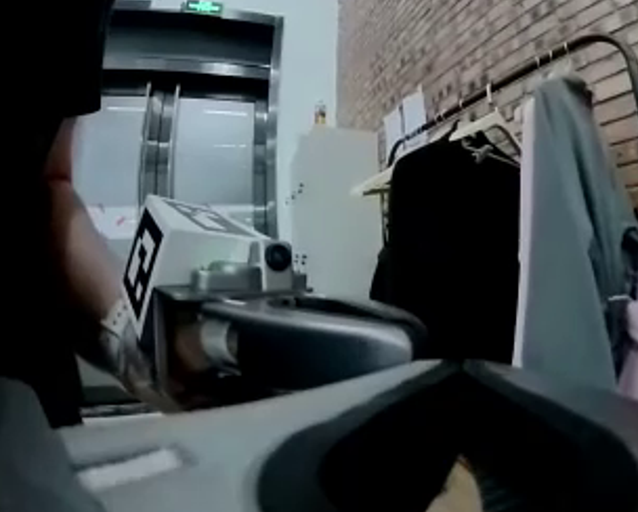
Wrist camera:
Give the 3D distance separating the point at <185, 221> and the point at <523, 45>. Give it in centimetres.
110.9 cm.
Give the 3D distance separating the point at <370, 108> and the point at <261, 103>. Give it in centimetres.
117.9 cm.
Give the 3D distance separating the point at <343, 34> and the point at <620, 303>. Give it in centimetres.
305.9 cm.
